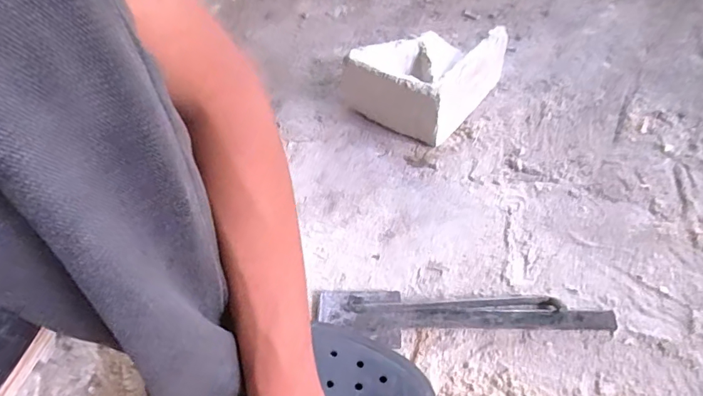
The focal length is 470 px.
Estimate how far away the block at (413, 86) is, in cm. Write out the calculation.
Edges: (340, 79), (499, 79)
True span across the line of sight ≈ 25.2 cm
Apparent span = 499 − 340 = 159 px
Depth = focal length × true span / apparent span = 470 × 25.2 / 159 = 74.5 cm
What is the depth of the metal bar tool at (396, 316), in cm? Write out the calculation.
Edges: (314, 316), (617, 328)
True span across the line of sight ≈ 33.7 cm
Apparent span = √((617 − 314)² + (328 − 316)²) = 303 px
Depth = focal length × true span / apparent span = 470 × 33.7 / 303 = 52.3 cm
